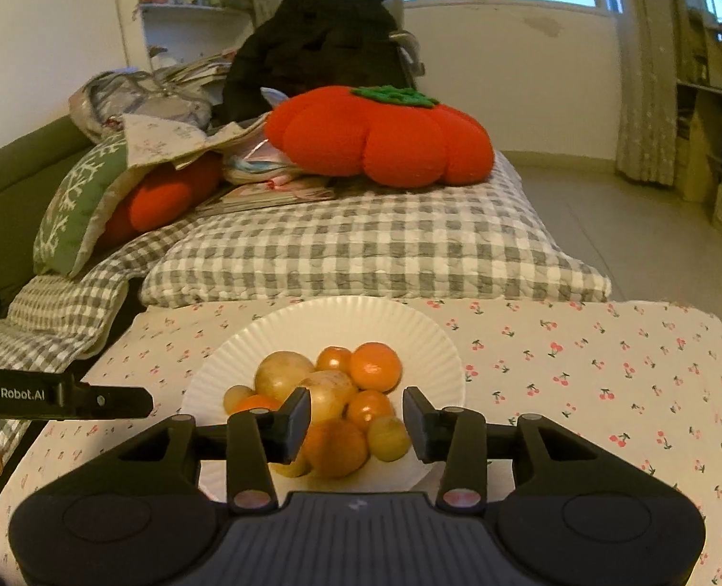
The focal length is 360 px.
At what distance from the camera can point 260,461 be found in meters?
0.07

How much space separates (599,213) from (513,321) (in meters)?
1.44

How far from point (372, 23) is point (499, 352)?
1.12 meters

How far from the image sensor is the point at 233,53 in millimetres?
1676

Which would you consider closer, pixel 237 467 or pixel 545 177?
pixel 237 467

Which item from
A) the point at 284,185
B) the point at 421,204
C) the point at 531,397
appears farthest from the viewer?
the point at 284,185

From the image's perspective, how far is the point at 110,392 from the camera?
15.1 centimetres

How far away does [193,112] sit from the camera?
2.760ft

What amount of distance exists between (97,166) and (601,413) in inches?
29.92

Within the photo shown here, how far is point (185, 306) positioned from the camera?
17.13 inches

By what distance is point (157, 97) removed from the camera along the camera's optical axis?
85.0 centimetres

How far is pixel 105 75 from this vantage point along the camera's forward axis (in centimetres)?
72.7

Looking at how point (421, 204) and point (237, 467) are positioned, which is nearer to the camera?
point (237, 467)

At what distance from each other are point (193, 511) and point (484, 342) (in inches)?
11.48

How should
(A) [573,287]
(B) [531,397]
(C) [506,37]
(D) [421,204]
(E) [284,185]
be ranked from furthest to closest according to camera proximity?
(C) [506,37] > (E) [284,185] > (D) [421,204] > (A) [573,287] > (B) [531,397]

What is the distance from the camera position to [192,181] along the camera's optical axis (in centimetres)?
59.5

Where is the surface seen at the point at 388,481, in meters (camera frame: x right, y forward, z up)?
(0.016, 0.175, -0.103)

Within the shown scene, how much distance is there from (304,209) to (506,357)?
0.32m

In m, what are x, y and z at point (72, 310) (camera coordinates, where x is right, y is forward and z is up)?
(-0.441, 0.410, -0.019)

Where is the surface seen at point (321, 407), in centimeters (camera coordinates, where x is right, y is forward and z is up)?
(-2.5, 21.4, -7.2)

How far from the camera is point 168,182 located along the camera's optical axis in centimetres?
56.0

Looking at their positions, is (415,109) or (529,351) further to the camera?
(415,109)

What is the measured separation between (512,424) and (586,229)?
1.34 meters
